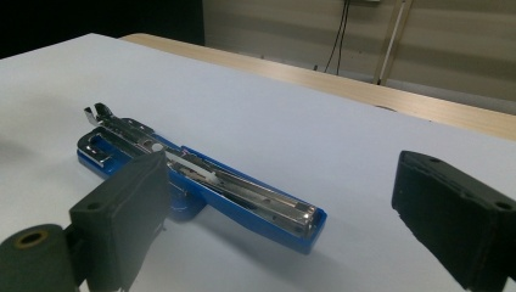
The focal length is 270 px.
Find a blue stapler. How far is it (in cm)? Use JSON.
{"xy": [287, 220], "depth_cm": 13.8}
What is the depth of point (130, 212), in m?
0.07
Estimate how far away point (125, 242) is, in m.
0.06
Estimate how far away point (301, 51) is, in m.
1.39
